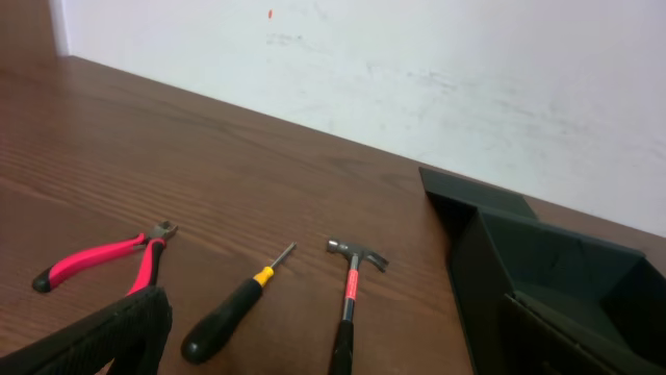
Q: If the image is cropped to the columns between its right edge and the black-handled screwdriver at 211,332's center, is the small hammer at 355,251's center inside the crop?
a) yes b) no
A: a
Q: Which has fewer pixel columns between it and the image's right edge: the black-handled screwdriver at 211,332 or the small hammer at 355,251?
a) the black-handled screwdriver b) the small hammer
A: b
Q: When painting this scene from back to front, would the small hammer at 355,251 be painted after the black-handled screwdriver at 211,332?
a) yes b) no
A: b
